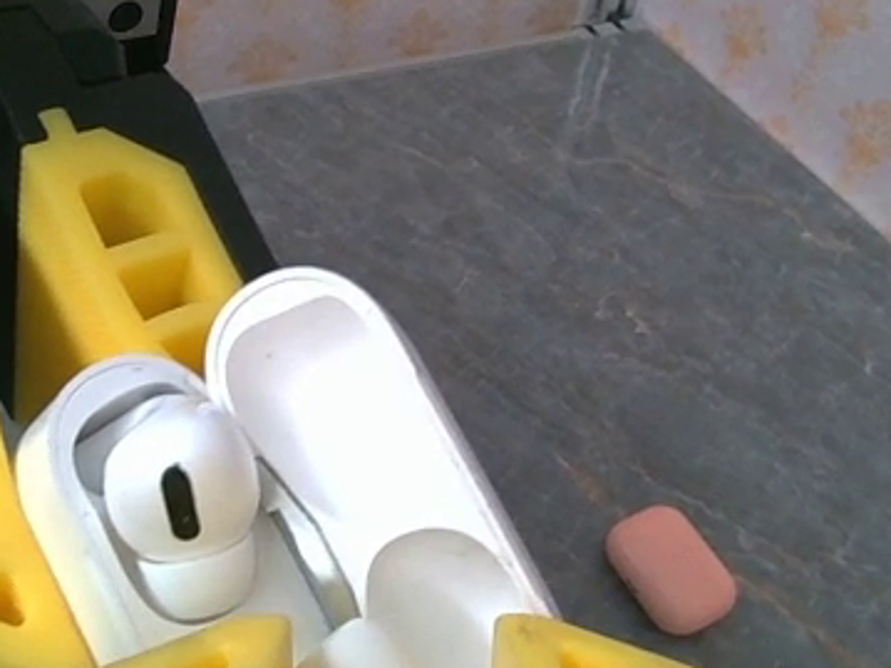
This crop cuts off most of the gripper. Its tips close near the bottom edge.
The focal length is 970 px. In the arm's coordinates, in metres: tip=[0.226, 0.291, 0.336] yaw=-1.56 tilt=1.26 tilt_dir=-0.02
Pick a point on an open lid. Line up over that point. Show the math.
Open lid: pixel (336, 415)
Where the gripper would land: (398, 659)
Offset right in the picture ≈ -0.008 m
Offset up in the picture ≈ 0.022 m
Picture right, in the arm's axes = (cos(yaw), sin(yaw)) = (cos(-1.56), sin(-1.56)) = (0.011, -1.000)
Picture up, in the arm's axes = (-sin(yaw), cos(yaw)) = (1.000, 0.011)
Move = offset right · picture right + offset up · picture up = -0.008 · (0.011, -1.000) + 0.022 · (1.000, 0.011) = (0.022, 0.008) m
Target = tip + move = (0.226, 0.291) + (0.022, 0.008) = (0.248, 0.299) m
Distance to move = √(0.022² + 0.008²) = 0.023 m
Lined up to begin with (within 0.02 m)? 0.023 ≥ 0.02, so no
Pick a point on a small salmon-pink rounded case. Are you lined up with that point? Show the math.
Small salmon-pink rounded case: pixel (671, 569)
Where the gripper would land: (398, 659)
Offset right in the picture ≈ 0.156 m
Offset up in the picture ≈ 0.190 m
Picture right, in the arm's axes = (cos(yaw), sin(yaw)) = (cos(-1.56), sin(-1.56)) = (0.011, -1.000)
Picture up, in the arm's axes = (-sin(yaw), cos(yaw)) = (1.000, 0.011)
Move = offset right · picture right + offset up · picture up = 0.156 · (0.011, -1.000) + 0.190 · (1.000, 0.011) = (0.192, -0.154) m
Target = tip + move = (0.226, 0.291) + (0.192, -0.154) = (0.418, 0.137) m
Distance to move = √(0.192² + (-0.154)²) = 0.246 m
Lined up (within 0.02 m)? 0.246 ≥ 0.02, so no
